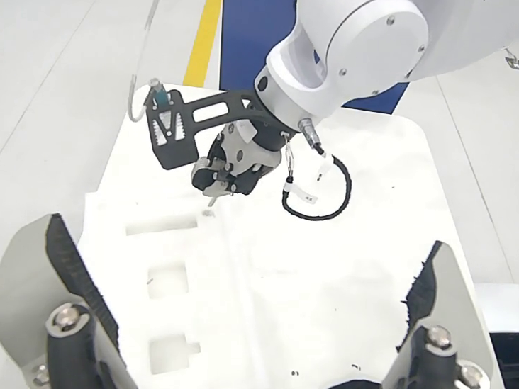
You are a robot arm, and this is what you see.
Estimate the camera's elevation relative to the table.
~441mm
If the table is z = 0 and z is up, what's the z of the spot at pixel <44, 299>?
~353mm
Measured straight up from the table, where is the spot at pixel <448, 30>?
~338mm
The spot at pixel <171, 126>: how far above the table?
~245mm
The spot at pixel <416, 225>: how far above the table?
~0mm
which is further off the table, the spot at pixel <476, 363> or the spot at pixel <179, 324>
the spot at pixel <476, 363>
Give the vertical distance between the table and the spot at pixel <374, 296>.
~0mm
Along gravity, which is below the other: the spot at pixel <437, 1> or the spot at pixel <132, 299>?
the spot at pixel <132, 299>
